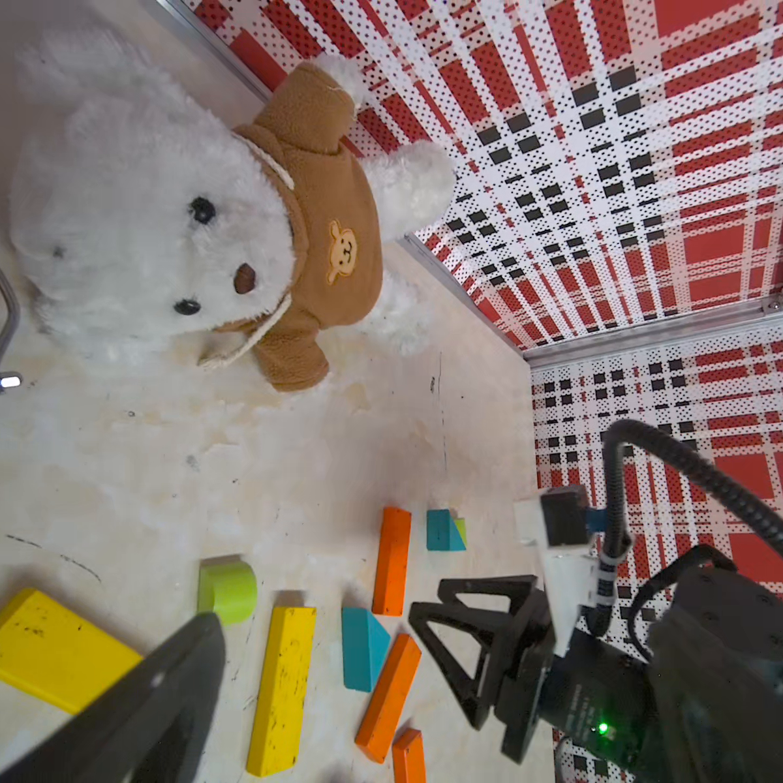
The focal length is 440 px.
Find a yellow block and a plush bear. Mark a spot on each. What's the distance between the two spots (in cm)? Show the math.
Yellow block: at (40, 648), depth ≈ 19.0 cm
Plush bear: at (183, 224), depth ≈ 20.2 cm
Difference across the image ≈ 18.5 cm
Depth difference = 20.2 - 19.0 = 1.2 cm
Total distance = √(difference across the image² + depth difference²) = √(18.5² + 1.2²) = 18.5 cm
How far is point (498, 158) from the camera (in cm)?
49.4
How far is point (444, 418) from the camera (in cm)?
55.9
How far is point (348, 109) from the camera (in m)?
0.280
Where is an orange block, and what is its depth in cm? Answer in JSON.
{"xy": [397, 520], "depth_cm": 42.3}
